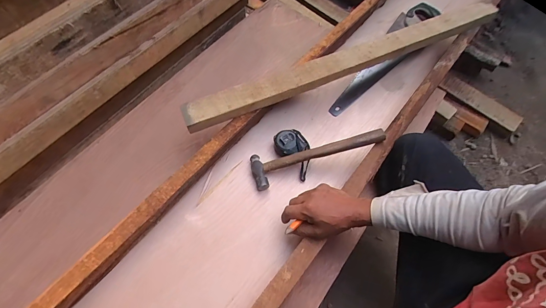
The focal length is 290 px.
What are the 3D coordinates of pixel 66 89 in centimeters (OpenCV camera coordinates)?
(-41.9, -13.0, 60.1)

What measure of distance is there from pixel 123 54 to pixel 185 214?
38.0 centimetres

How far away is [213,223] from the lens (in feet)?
1.97

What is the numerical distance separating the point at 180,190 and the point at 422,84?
61.3cm

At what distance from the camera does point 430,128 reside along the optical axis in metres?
0.84

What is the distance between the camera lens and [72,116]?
2.107 feet

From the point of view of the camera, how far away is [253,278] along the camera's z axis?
557 mm

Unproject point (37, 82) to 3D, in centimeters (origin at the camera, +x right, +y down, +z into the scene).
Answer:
(-43.6, -13.2, 54.9)

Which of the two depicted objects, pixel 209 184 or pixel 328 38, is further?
pixel 328 38

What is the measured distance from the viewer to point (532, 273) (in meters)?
0.28

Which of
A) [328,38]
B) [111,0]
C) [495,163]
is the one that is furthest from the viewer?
[495,163]

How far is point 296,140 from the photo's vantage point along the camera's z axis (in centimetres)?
64.8

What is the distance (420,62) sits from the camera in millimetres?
803

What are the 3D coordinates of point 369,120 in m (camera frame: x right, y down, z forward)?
(0.238, -0.083, 0.716)

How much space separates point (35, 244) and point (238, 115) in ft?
1.60

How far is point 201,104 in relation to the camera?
61.6 centimetres

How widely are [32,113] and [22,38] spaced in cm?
14.7

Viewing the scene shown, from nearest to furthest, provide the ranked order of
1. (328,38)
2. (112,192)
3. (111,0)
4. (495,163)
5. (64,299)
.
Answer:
(64,299) → (111,0) → (112,192) → (328,38) → (495,163)

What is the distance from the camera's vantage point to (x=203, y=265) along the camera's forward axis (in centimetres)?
56.5

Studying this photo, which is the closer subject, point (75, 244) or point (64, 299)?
point (64, 299)

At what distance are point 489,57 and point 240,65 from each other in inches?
32.50

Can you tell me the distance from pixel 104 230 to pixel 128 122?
24.7cm

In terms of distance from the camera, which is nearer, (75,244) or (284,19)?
(75,244)
